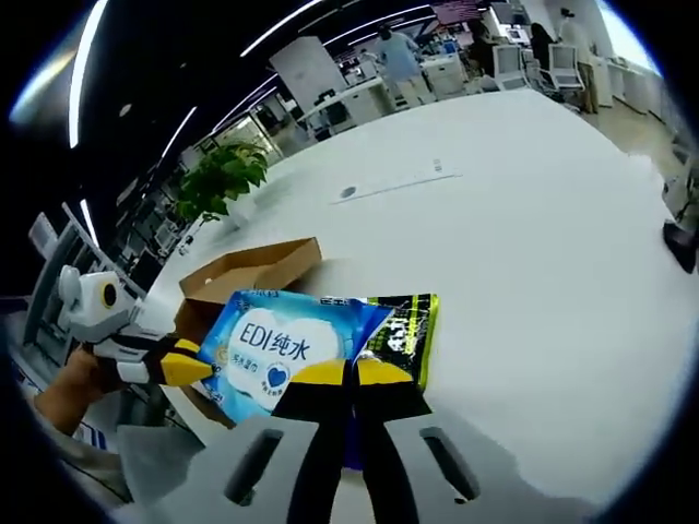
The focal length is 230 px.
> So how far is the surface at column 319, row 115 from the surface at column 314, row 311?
Best guess: 498 cm.
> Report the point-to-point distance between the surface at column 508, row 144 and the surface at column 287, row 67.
About 589 cm apart.
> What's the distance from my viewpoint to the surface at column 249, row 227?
It's about 72 cm away.
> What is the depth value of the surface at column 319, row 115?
I'd say 409 cm.
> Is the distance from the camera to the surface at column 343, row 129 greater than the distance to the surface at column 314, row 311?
Yep.
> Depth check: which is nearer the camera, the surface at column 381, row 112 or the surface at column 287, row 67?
Looks like the surface at column 381, row 112.
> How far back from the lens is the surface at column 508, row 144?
It's about 37 cm away.
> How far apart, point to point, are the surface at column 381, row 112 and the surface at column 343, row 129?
Roughly 148 cm.
